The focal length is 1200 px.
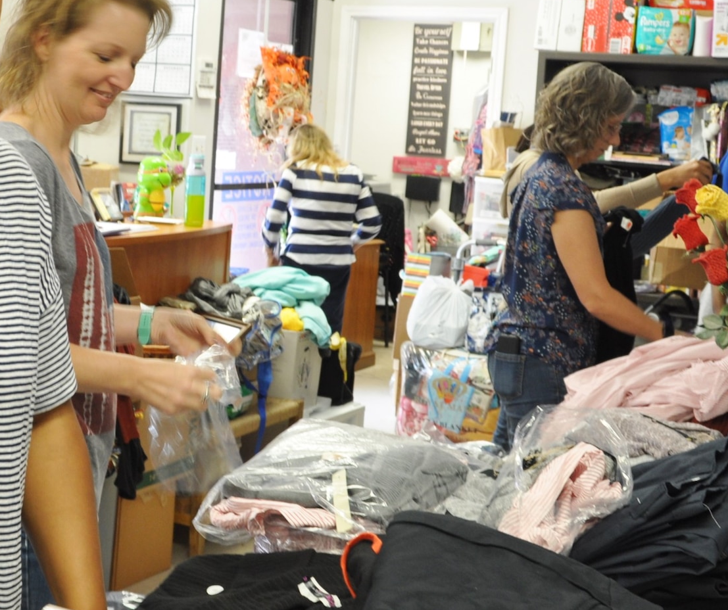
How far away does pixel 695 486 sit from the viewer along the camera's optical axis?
70.1 inches

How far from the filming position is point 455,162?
855 centimetres

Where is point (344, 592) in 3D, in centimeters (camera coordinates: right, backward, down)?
(-2, -149, 36)

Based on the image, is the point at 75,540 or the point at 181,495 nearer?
the point at 75,540

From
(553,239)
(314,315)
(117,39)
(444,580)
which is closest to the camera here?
(444,580)

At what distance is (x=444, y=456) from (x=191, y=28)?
211 inches

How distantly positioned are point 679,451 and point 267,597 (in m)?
0.91

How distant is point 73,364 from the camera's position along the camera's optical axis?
1623 mm

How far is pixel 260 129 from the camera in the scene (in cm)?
791

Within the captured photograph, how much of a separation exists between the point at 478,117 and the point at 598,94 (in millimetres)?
5130

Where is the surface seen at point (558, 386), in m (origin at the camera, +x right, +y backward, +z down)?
(0.48, -3.07, 0.21)

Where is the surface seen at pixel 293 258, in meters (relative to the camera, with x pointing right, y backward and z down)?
(-0.38, -6.53, -0.25)

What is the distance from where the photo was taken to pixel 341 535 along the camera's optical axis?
1887 mm

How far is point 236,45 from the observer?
759cm

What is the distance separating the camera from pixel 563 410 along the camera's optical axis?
92.0 inches

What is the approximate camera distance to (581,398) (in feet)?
8.81

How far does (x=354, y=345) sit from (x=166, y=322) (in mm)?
3444

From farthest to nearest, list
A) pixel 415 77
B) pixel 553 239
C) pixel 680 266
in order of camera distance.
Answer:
1. pixel 415 77
2. pixel 680 266
3. pixel 553 239

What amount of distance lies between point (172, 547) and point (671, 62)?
4231 mm

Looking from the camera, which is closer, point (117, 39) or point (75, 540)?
point (75, 540)

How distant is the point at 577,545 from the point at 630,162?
573 centimetres

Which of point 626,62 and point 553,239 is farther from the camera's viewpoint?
point 626,62

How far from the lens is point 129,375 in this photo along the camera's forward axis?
167cm
